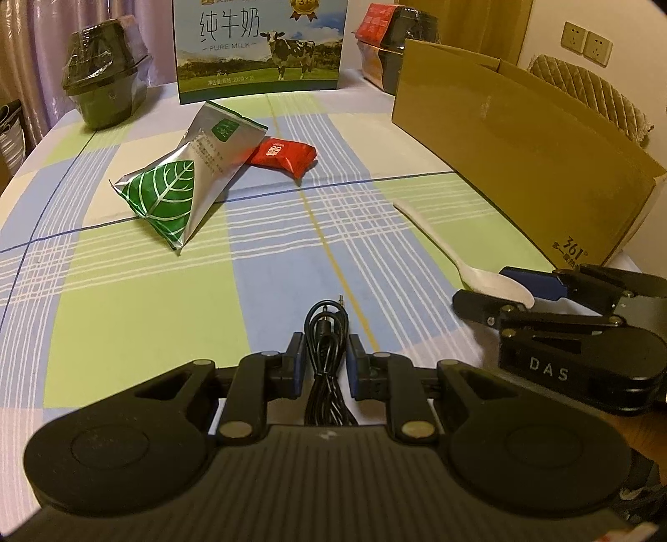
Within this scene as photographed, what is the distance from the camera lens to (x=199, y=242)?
0.742 feet

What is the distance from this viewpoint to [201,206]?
0.237 meters

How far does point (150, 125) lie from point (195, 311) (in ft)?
1.112

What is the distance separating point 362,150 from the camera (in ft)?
1.117

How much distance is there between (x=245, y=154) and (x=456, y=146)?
23.1 centimetres

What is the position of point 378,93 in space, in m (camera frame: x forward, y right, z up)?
(0.505, 0.092, 0.314)

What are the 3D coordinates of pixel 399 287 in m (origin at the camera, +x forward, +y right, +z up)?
(0.211, 0.049, -0.016)

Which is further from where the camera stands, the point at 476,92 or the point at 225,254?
the point at 476,92

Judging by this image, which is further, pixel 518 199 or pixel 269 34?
pixel 269 34

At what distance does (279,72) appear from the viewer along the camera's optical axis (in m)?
0.436

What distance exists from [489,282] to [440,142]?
8.33 inches

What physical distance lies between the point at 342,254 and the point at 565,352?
0.164 meters

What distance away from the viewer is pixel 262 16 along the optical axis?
35.2 centimetres

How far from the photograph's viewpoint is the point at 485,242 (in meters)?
0.253

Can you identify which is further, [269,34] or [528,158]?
[269,34]

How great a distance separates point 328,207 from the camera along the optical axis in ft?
0.874

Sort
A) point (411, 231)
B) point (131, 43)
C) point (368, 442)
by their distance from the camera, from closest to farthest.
point (368, 442) < point (411, 231) < point (131, 43)

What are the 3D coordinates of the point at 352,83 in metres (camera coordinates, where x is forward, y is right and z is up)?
(0.530, 0.047, 0.352)

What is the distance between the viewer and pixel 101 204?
0.246 meters

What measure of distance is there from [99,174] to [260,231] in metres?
0.233

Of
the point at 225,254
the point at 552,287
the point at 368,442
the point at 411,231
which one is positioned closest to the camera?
the point at 368,442

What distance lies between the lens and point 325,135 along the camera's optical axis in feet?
1.178

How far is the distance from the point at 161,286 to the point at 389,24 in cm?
53.0
